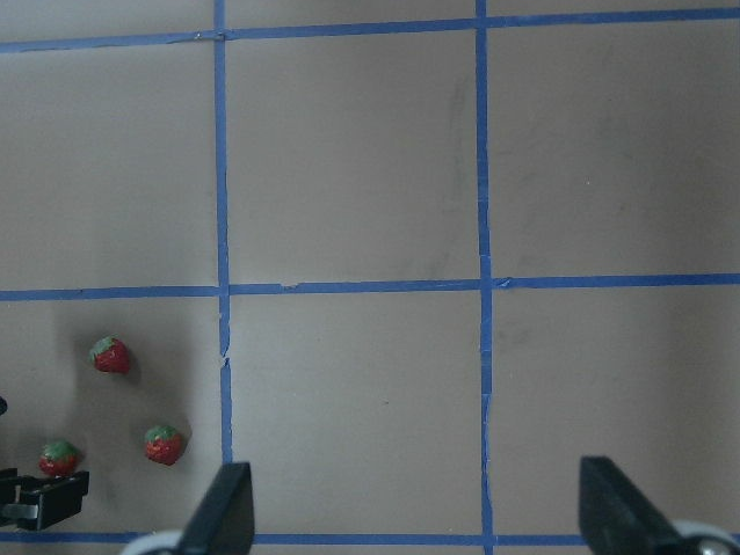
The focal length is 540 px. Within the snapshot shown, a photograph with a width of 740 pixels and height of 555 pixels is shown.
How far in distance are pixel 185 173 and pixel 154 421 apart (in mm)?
237

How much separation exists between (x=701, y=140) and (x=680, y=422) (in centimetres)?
25.5

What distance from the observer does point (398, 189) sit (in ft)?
1.638

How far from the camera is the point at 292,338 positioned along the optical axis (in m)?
0.504

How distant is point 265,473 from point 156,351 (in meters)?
0.154

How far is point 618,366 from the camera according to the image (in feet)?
1.596

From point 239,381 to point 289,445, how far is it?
0.076m

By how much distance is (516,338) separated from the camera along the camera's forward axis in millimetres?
492

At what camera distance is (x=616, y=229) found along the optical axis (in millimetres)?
488

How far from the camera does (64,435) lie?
516 millimetres

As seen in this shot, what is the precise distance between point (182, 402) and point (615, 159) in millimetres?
460

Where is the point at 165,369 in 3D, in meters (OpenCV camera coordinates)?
(-0.194, 0.087, 0.511)

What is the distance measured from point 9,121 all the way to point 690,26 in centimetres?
64.7

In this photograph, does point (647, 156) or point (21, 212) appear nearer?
point (647, 156)

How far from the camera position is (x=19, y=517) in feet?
1.326

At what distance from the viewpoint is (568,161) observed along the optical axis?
0.491 meters

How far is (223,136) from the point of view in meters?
0.510

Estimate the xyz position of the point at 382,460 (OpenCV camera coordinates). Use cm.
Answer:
(1.1, 17.0, 49.8)

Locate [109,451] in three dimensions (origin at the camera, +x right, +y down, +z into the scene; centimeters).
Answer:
(-24.8, 16.6, 51.2)
